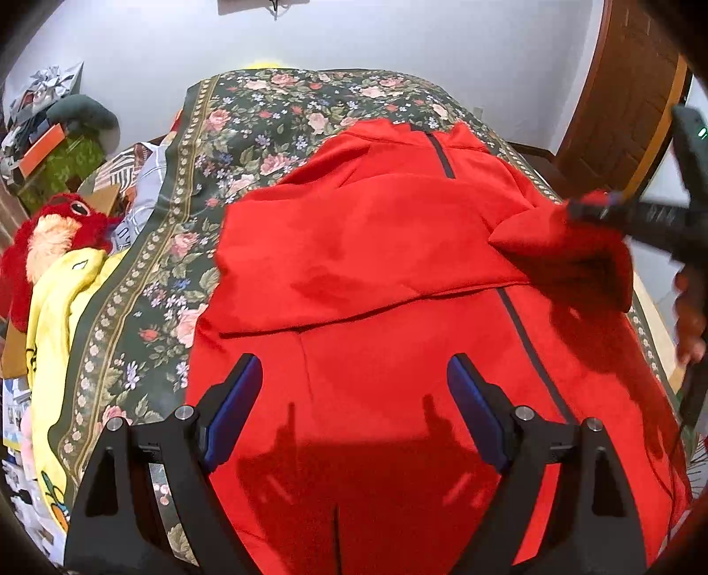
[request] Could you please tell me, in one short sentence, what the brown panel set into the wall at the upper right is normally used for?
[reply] It is a door, used for entering and leaving a room.
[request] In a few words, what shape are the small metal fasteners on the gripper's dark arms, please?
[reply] Small and round
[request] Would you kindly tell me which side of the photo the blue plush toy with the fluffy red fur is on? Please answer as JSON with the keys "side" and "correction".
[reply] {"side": "left", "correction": "The plush toy is red with a pale, peach-coloured fluffy part, not blue."}
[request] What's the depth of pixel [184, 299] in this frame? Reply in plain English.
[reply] The distance from the camera to pixel [184, 299] is 250 mm.
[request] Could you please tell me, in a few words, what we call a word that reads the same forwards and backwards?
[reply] A palindrome
